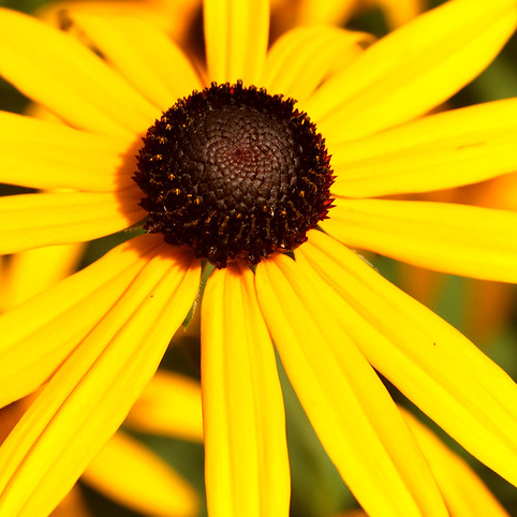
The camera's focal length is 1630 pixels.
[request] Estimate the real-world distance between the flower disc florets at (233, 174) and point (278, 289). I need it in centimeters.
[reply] 1.1 cm
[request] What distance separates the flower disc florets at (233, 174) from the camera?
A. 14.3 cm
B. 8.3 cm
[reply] A. 14.3 cm
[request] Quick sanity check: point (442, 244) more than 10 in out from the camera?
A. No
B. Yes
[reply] A. No
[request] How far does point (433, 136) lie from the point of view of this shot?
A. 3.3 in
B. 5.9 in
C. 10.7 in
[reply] B. 5.9 in
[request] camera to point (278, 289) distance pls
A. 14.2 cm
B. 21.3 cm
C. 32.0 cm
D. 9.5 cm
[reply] A. 14.2 cm
